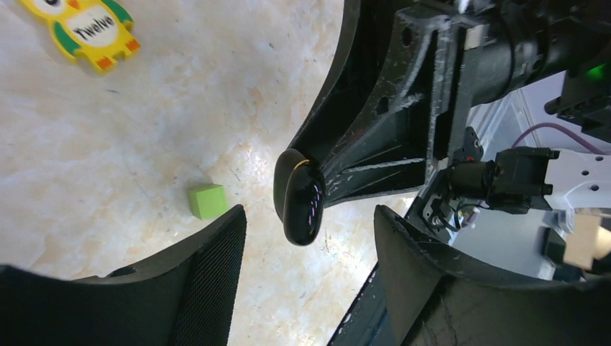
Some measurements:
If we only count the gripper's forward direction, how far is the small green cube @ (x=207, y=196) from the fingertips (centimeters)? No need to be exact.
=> 8 centimeters
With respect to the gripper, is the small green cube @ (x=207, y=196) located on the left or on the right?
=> Left
